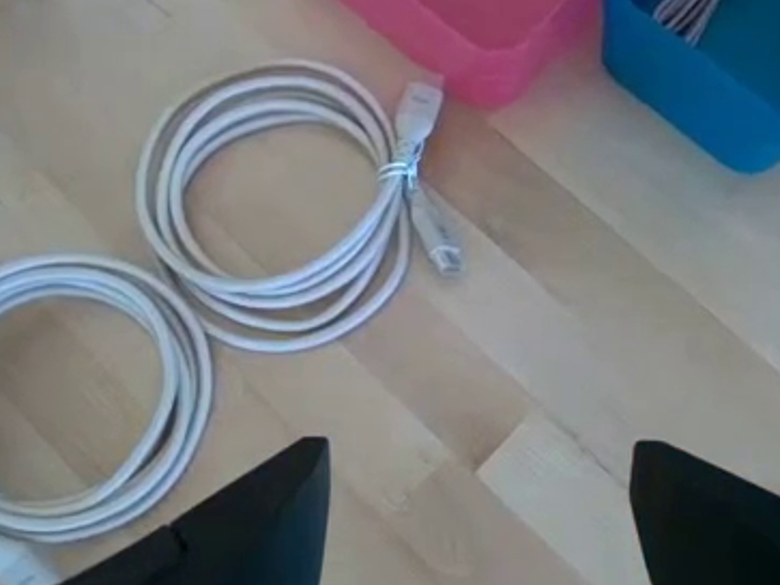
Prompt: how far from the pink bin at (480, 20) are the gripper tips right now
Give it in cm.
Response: Right now, the pink bin at (480, 20) is 34.5cm from the gripper tips.

